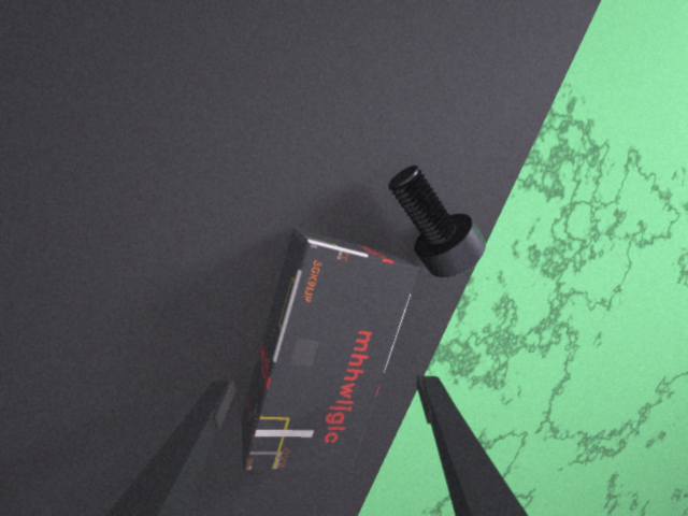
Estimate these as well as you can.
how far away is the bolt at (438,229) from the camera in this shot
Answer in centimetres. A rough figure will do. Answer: 14 cm
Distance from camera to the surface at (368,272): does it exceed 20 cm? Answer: no
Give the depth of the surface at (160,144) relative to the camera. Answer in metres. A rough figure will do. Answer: 0.12 m
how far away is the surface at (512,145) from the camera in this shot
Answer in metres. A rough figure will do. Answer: 0.17 m
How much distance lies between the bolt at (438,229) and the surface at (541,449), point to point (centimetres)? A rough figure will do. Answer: 23 cm
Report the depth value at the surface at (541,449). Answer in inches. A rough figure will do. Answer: 10 in
